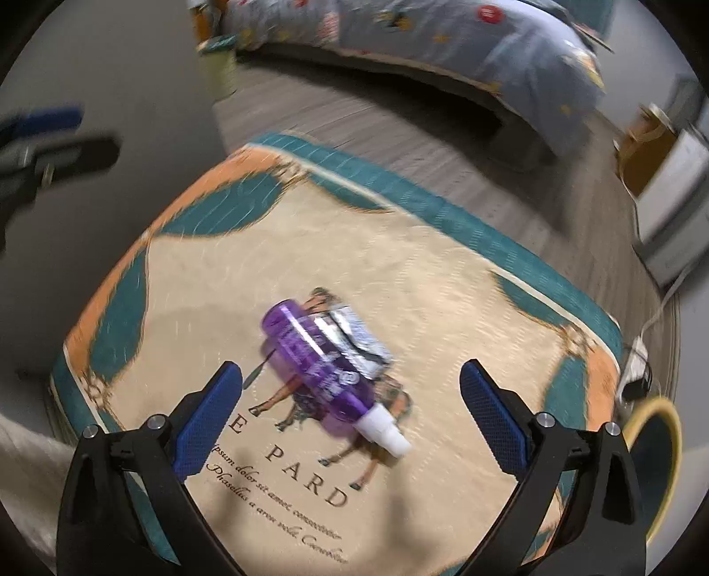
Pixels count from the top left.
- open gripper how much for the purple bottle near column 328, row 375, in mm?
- 30 millimeters
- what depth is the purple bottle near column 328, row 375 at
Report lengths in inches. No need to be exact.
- 6 inches
